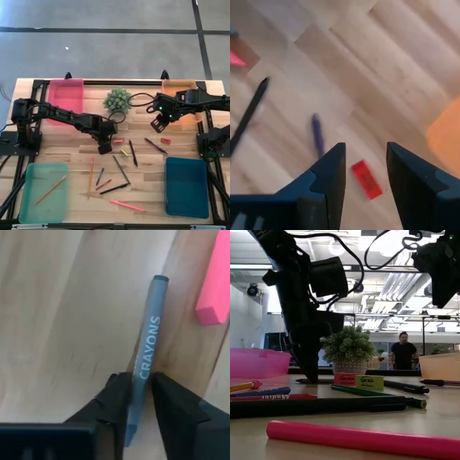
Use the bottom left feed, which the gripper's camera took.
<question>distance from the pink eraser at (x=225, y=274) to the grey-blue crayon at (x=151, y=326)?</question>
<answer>3.7 cm</answer>
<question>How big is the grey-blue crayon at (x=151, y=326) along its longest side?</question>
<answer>7.8 cm</answer>
